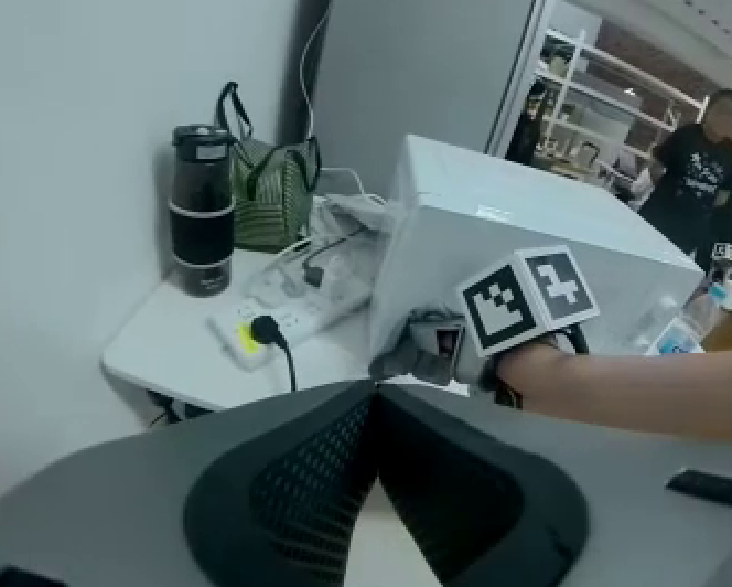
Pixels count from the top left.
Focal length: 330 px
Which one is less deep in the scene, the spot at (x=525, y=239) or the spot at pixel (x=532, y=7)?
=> The spot at (x=525, y=239)
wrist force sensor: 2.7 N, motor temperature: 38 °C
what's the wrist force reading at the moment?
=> 2.7 N
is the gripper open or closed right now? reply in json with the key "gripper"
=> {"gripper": "closed"}
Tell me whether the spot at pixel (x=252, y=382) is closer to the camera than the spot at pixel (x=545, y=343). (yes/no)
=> No
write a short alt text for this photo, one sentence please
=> a gloved hand with black and white markers on the wrist reaches to a big white box on a table, beside a power strip, a bag and a dark bottle.
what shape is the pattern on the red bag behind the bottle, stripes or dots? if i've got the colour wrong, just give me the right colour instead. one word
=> green
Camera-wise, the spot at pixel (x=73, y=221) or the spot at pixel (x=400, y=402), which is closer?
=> The spot at pixel (x=400, y=402)
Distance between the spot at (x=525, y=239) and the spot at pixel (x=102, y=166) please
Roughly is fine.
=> 19 in
